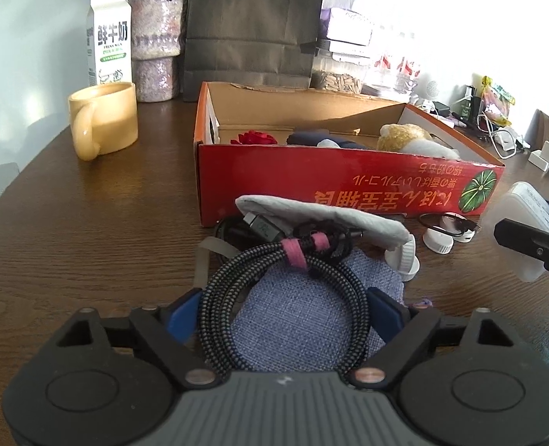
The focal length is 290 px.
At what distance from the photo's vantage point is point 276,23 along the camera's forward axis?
46.3cm

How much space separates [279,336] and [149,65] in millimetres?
549

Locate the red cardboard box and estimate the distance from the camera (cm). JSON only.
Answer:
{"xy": [346, 190], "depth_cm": 22.6}

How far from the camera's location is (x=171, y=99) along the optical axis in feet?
1.75

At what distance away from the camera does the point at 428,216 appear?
269 millimetres

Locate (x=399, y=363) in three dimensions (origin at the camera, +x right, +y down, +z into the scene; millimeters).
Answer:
(31, 36, 62)

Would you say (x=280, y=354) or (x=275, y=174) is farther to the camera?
(x=275, y=174)

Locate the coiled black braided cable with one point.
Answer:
(284, 295)

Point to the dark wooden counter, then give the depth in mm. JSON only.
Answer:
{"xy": [74, 241], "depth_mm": 197}

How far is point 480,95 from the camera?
27.35 inches

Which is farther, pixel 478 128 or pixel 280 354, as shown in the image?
pixel 478 128

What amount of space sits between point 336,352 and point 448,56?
0.89 meters

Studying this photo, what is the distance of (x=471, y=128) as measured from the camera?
2.303ft

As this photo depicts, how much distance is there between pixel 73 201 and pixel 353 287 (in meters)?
0.26

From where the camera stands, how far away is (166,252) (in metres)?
0.20

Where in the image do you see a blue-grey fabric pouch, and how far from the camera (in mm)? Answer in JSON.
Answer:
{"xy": [307, 318], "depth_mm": 137}

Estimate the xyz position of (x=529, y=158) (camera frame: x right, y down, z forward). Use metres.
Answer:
(0.778, -0.199, 0.616)

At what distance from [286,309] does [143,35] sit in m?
0.53

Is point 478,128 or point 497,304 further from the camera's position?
point 478,128

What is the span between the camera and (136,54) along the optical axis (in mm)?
431

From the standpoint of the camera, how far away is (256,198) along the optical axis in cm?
17.7
